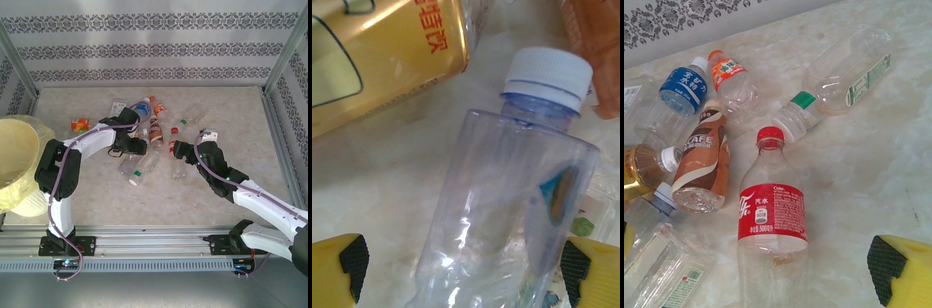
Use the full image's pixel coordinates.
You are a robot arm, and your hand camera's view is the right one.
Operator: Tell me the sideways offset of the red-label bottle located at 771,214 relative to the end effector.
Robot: right: 2.7 centimeters
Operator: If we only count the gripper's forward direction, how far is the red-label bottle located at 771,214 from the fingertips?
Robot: 10.5 centimeters
